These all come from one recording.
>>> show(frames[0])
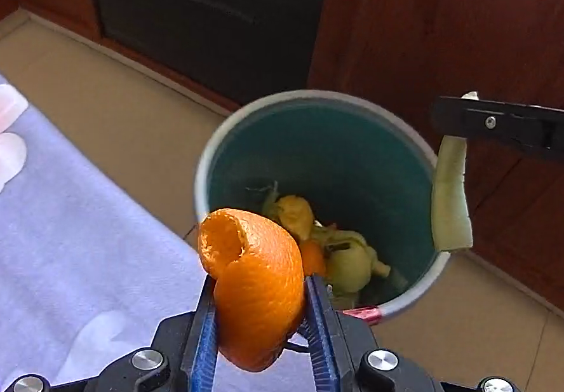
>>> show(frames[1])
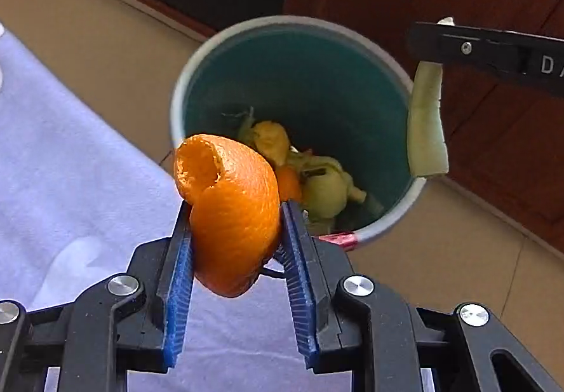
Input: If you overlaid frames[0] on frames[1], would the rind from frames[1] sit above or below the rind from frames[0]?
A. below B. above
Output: B
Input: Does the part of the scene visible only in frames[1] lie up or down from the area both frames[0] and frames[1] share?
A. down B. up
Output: A
